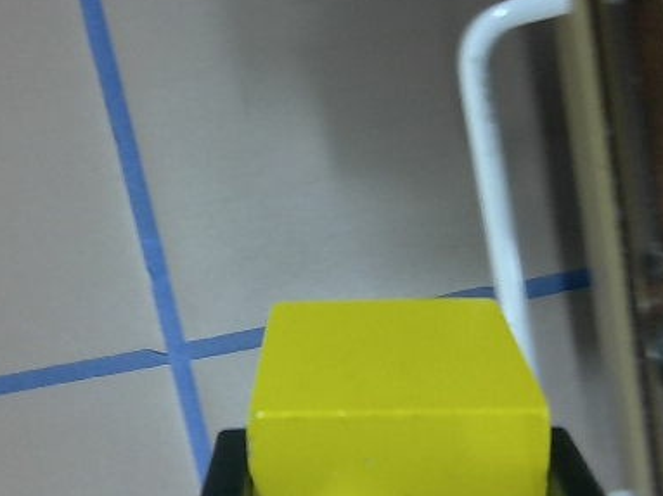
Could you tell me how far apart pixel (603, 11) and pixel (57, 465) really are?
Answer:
approx 350 mm
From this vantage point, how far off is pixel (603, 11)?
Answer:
I'd estimate 194 mm.
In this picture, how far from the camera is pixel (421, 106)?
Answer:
Close to 369 mm.
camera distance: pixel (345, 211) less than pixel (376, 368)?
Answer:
no
